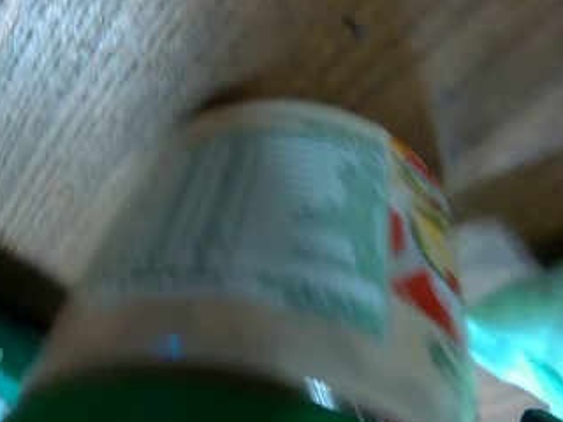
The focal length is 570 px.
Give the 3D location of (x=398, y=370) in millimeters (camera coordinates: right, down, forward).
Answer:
(13, 18, 67)

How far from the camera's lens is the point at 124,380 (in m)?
0.061

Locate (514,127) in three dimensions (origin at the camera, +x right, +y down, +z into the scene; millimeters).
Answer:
(42, -15, 107)

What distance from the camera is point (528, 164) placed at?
0.111 meters

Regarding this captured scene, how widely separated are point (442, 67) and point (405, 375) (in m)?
0.057

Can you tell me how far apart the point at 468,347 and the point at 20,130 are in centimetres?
10.2

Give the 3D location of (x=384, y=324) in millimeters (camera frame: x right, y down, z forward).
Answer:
(12, 14, 70)

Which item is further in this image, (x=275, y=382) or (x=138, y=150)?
(x=138, y=150)

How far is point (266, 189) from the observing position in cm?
8.1

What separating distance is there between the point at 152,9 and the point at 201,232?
0.159 feet

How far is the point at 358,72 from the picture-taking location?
10.4 centimetres

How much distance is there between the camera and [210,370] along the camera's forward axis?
6.0cm

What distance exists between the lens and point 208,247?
0.242ft

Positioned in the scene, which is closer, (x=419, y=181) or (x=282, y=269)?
(x=282, y=269)

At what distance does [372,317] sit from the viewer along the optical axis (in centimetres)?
7.0

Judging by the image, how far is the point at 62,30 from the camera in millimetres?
107

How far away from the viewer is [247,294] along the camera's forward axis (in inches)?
2.64

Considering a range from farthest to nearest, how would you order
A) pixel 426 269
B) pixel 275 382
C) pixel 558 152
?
pixel 558 152, pixel 426 269, pixel 275 382

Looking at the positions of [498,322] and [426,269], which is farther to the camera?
[498,322]

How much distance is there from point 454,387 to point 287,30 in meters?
0.064

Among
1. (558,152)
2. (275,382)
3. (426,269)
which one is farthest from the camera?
(558,152)
